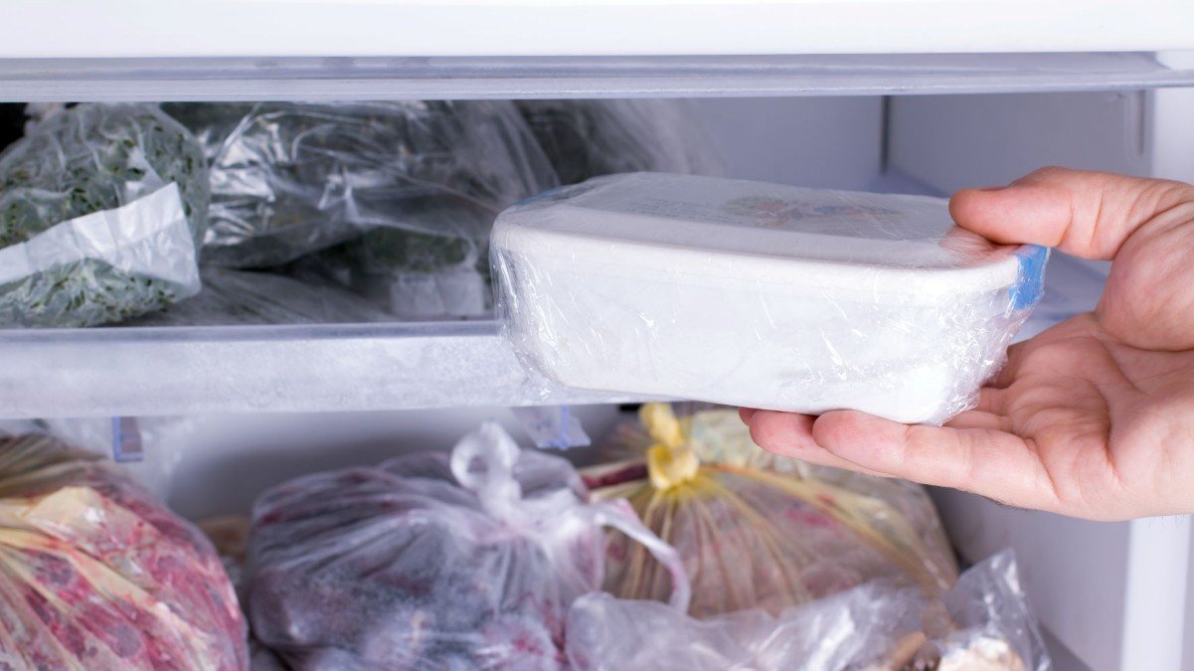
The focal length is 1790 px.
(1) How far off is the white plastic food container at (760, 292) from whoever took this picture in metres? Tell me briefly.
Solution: 0.537 metres, roughly.
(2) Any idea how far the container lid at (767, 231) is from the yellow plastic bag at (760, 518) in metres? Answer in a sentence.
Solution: My estimate is 0.299 metres.
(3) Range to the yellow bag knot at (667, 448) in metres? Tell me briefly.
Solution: Close to 0.851 metres.
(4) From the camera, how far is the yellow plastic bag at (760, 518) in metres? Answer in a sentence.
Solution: The camera is 0.826 metres from the yellow plastic bag at (760, 518).
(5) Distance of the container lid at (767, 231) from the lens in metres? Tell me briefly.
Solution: 0.552 metres from the camera.
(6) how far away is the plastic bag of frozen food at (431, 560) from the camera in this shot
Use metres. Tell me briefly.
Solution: Around 0.762 metres.
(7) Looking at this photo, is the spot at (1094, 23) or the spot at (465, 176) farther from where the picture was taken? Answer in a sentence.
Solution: The spot at (465, 176), it's more distant.
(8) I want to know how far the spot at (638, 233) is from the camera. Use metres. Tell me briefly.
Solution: Roughly 0.550 metres from the viewpoint.
